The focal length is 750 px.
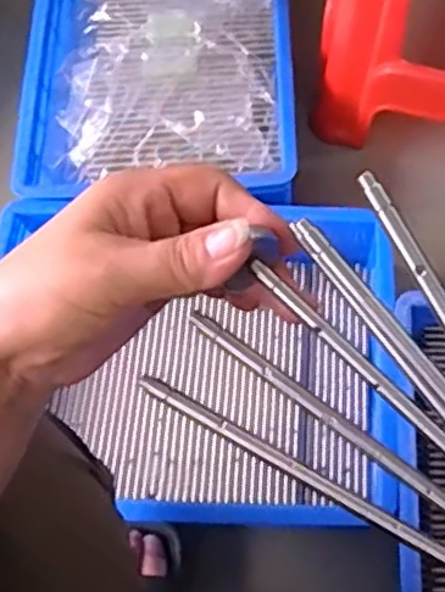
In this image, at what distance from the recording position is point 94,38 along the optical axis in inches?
34.24

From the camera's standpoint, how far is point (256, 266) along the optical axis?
0.300 meters

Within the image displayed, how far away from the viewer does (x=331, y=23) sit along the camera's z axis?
0.780 meters

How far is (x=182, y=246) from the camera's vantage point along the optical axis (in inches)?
11.53

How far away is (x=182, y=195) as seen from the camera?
0.314 metres

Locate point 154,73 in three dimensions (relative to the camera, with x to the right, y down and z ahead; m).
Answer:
(-0.075, -0.250, 0.828)

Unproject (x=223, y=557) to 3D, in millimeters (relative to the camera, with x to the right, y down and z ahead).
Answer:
(4, 245, 746)

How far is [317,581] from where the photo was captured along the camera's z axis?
2.361ft

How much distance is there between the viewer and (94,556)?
1.383 feet

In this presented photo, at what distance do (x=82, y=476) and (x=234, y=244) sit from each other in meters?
0.196

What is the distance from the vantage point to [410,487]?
65.0 centimetres

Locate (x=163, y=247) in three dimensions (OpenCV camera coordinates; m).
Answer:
(-0.022, -0.019, 0.293)

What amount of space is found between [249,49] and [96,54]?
0.564 ft

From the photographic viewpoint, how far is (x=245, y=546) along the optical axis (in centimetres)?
74.7

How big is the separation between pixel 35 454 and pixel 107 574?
0.247ft

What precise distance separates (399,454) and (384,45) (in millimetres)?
406
